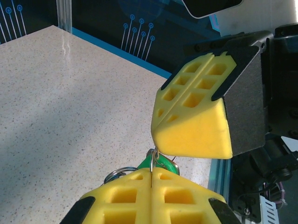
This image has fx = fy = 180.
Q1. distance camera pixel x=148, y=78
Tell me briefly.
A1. The camera's distance to pixel x=148, y=78 comes out to 25.0 in.

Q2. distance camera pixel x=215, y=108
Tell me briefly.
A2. The camera's distance to pixel x=215, y=108 comes out to 3.3 in.

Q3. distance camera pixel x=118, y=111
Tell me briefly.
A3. The camera's distance to pixel x=118, y=111 comes out to 19.5 in.

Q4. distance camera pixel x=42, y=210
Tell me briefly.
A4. The camera's distance to pixel x=42, y=210 comes out to 11.8 in.

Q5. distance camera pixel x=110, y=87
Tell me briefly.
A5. The camera's distance to pixel x=110, y=87 comes out to 21.6 in.

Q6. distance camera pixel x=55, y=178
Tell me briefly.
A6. The camera's distance to pixel x=55, y=178 comes out to 13.3 in.

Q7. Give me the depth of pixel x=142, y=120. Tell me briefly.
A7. Along the camera's viewing axis, pixel x=142, y=120 is 19.5 in out.

